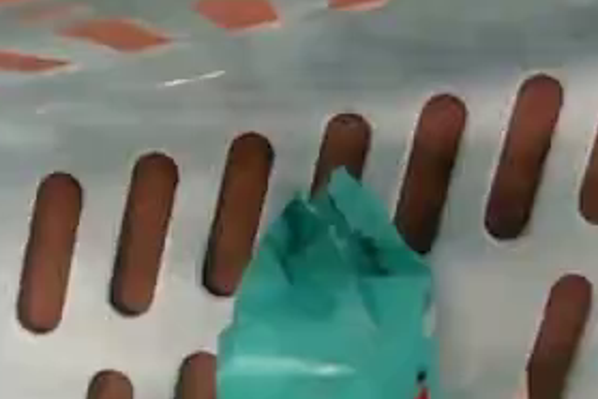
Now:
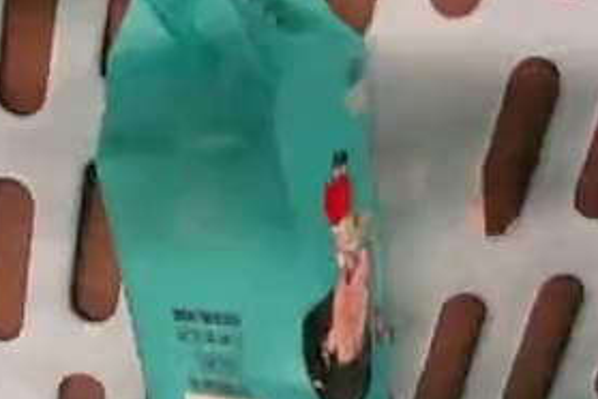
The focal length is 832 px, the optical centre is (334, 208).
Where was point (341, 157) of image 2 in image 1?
[422, 374]
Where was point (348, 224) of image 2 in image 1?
out of view
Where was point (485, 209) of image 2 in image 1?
out of view
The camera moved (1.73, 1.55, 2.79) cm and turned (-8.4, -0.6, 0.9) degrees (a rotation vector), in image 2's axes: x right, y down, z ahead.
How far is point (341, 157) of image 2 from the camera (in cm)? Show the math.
In image 1: (422, 374)
Lens distortion: small
With the camera's turn undone = (422, 374) rotated by (8.4, 0.6, -0.9) degrees = (431, 249)
Disparity in y = 249 - 157 = 92 px
Pixels from centre = 249 - 208 = 41 px
Depth = (focal length * move down - pixels from centre * move ahead) / disparity = (832 * 1.55 - 41 * 2.79) / 92 = (1289.6 - 114.39) / 92 = 1175.21 / 92 = 12.8 cm
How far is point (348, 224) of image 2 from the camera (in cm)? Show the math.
In image 1: out of view, so can't triangulate
Depth ≈ 13.6 cm
